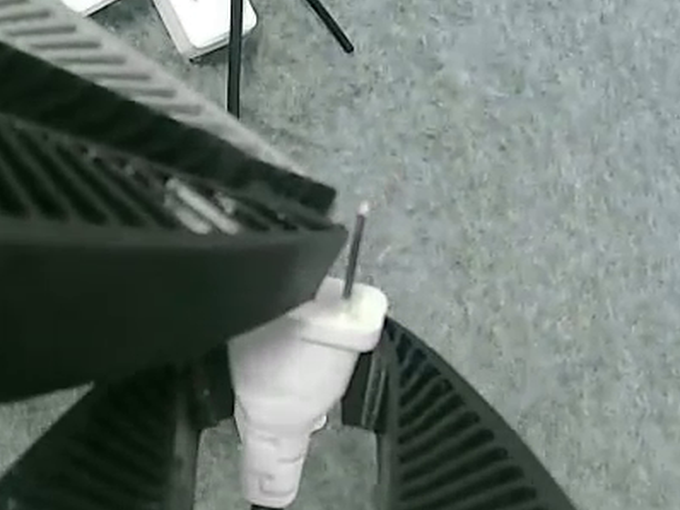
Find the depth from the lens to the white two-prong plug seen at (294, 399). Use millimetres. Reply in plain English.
Approximately 127 mm.
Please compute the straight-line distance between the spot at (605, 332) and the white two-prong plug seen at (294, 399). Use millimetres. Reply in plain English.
The distance is about 294 mm.
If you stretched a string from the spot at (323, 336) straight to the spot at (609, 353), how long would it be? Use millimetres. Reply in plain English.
Straight line: 296 mm.
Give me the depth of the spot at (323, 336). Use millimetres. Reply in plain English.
Depth: 124 mm.
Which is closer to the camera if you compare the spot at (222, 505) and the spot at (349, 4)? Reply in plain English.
Going with the spot at (222, 505).
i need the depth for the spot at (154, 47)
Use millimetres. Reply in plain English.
It's about 292 mm away.
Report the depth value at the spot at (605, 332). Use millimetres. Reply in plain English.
387 mm.
